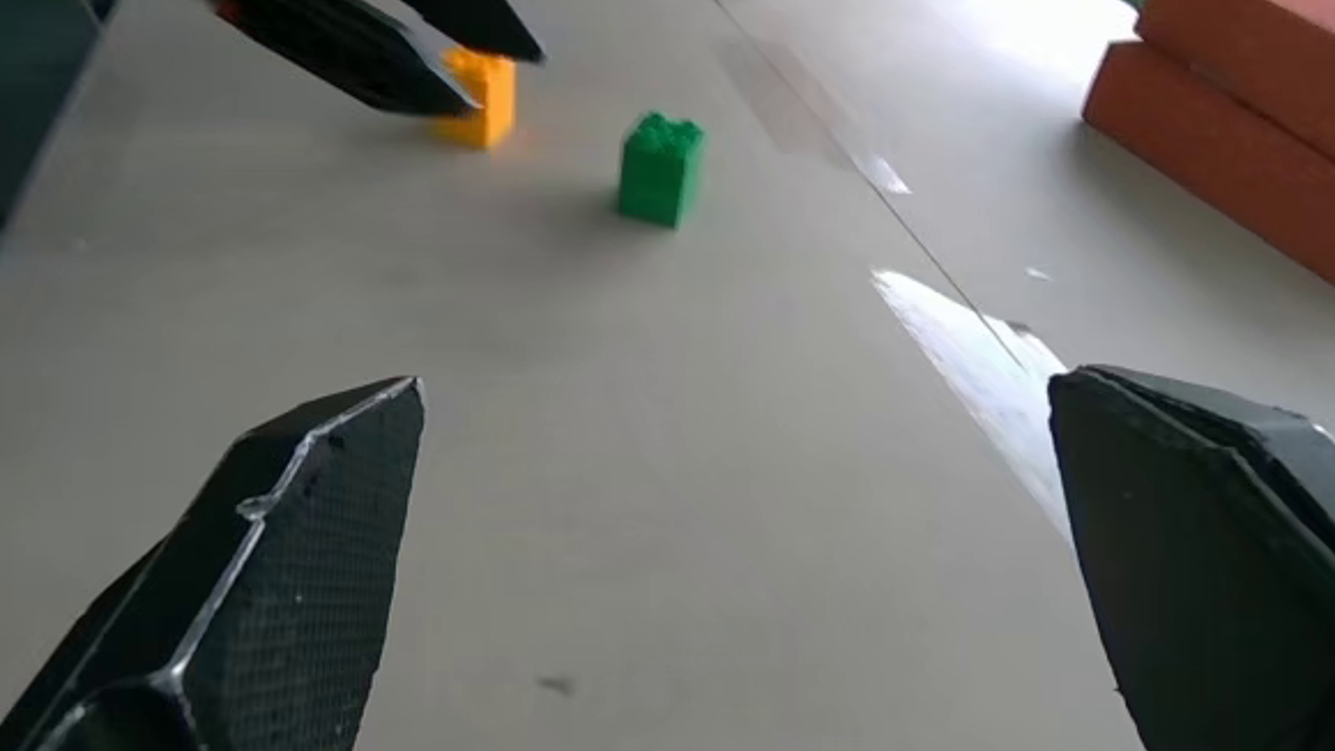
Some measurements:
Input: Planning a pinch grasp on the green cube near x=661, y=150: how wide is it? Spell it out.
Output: Thirty-three millimetres
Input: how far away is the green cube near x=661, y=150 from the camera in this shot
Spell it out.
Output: Three hundred eighty-nine millimetres
